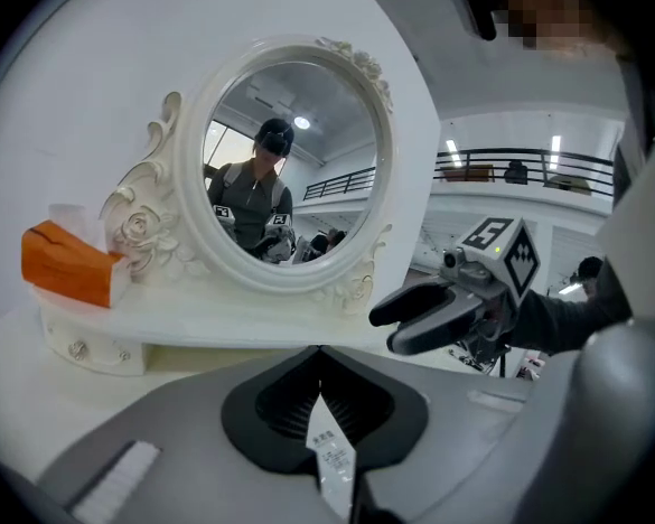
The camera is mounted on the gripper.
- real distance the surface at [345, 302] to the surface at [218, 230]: 15 inches
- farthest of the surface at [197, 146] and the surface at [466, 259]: The surface at [197, 146]
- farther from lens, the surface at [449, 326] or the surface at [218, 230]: The surface at [218, 230]
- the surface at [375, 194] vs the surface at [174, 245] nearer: The surface at [174, 245]
